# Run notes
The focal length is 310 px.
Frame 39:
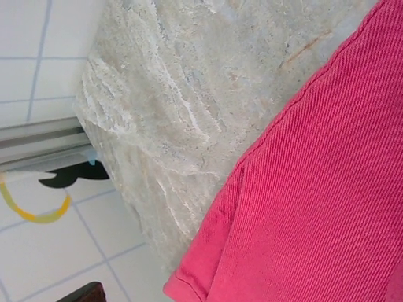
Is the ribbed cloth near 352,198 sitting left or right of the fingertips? right
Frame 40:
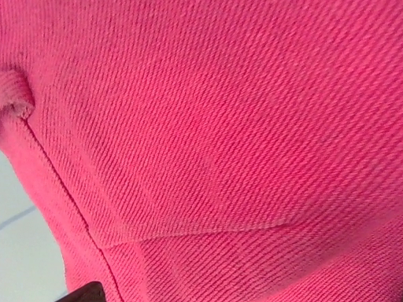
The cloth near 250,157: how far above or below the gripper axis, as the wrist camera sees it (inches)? up by 1.7 inches
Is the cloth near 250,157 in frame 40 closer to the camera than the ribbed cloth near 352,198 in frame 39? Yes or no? yes
